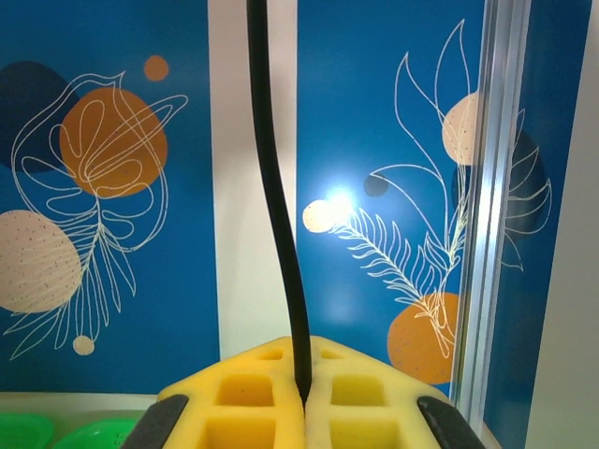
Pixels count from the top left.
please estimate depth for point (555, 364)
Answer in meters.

It's about 0.403m away.

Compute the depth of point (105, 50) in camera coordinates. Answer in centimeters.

Its depth is about 51.5cm.

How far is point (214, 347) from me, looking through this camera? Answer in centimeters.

Estimated at 59.4cm.

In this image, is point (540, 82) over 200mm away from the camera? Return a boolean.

true

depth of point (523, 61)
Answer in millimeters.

Close to 462mm.

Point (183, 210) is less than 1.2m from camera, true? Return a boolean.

true

